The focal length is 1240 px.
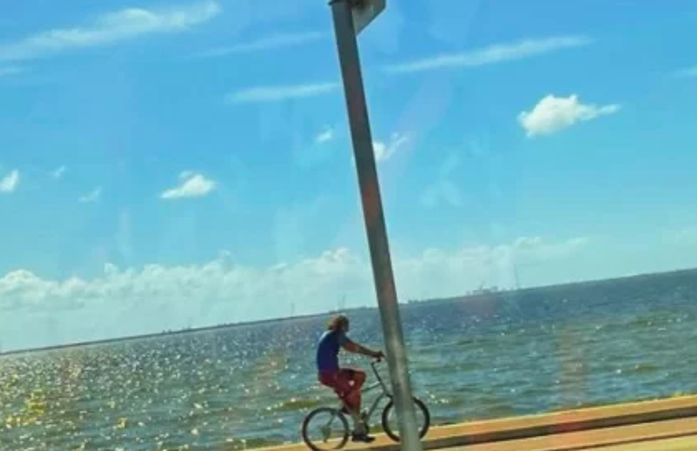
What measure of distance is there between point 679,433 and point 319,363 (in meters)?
6.19

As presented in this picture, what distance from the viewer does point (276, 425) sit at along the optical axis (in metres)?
50.2

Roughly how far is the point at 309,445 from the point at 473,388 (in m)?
35.2

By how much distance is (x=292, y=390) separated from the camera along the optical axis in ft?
259

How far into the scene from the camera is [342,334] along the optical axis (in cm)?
1752

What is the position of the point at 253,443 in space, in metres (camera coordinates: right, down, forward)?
(-3.31, 7.53, 42.53)

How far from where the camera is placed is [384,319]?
15.9 feet

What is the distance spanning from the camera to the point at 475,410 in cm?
4385

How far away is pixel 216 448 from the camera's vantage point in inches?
1726

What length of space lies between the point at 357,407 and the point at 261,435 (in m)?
25.5

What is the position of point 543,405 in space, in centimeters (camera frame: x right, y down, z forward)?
(661, 621, 4351)

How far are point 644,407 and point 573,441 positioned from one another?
174 inches

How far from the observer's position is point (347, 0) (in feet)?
16.6

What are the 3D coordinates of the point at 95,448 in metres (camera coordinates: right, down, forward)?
(-12.10, 10.70, 58.28)

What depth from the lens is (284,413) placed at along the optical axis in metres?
57.3

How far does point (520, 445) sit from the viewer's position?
2078 centimetres
